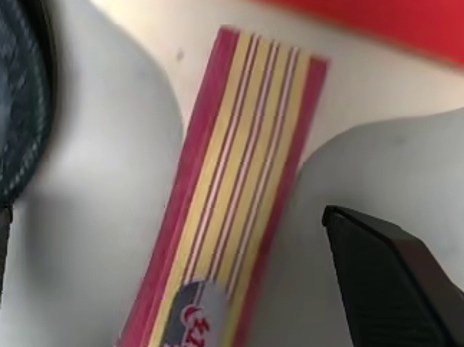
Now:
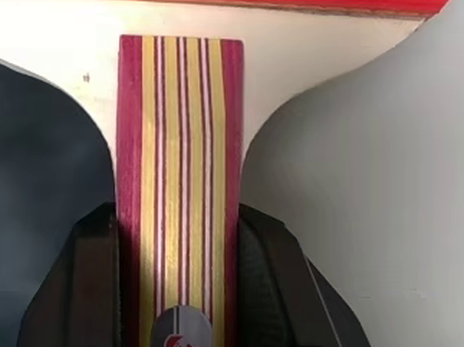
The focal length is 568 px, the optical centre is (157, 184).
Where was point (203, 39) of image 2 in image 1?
moved
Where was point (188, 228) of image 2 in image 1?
moved
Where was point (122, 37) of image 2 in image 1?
moved
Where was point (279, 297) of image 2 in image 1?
on the gripper
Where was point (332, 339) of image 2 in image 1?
on the gripper
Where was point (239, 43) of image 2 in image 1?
moved
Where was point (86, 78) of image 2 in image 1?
moved
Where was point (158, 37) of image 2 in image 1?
moved
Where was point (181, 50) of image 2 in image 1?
moved
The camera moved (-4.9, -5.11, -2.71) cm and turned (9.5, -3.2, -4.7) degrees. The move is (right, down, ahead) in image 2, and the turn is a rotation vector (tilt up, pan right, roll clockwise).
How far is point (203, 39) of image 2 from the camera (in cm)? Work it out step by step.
Same point in image 1: it moved, so can't triangulate
Estimated depth ≈ 12.1 cm
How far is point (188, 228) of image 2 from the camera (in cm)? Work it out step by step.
Same point in image 1: it moved, so can't triangulate
Estimated depth ≈ 11.8 cm
